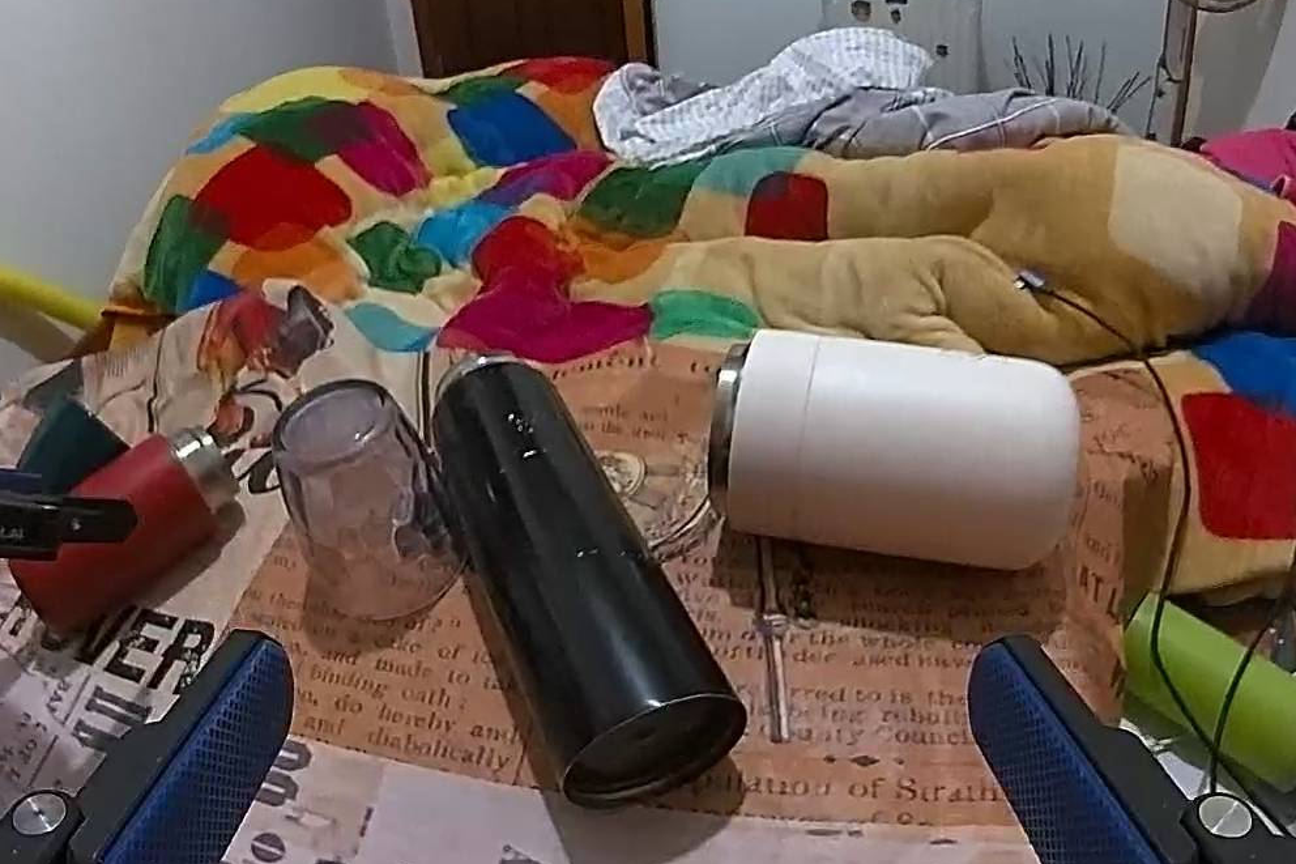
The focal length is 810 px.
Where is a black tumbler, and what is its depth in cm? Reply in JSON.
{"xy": [630, 699], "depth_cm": 22.4}
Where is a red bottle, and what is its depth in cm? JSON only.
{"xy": [179, 481], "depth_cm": 35.2}
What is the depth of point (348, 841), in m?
0.251
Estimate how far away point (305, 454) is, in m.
0.294
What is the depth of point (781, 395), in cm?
29.1
